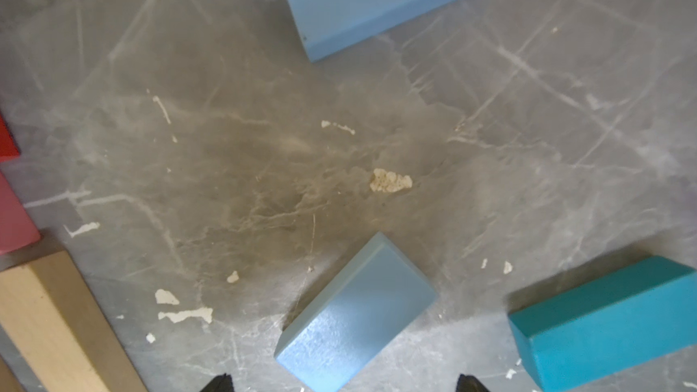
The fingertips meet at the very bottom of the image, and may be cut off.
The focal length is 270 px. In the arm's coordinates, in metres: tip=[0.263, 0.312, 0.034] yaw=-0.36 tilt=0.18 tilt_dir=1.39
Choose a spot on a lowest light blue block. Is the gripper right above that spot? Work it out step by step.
Lowest light blue block: at (629, 317)
Going straight down, the gripper lands at: (341, 367)
Gap right in the picture ≈ 0.105 m
Gap up in the picture ≈ 0.021 m
Picture right, in the arm's axes = (cos(yaw), sin(yaw)) = (cos(-0.36), sin(-0.36)) = (0.936, -0.352)
Picture up, in the arm's axes = (-sin(yaw), cos(yaw)) = (0.352, 0.936)
Move = gap right × picture right + gap up × picture up = 0.105 × (0.936, -0.352) + 0.021 × (0.352, 0.936) = (0.106, -0.017) m
New position = tip + move = (0.263, 0.312) + (0.106, -0.017) = (0.369, 0.295) m
Distance to move = √(0.106² + (-0.017)²) = 0.107 m
Lined up (within 0.02 m)? 0.107 ≥ 0.02, so no
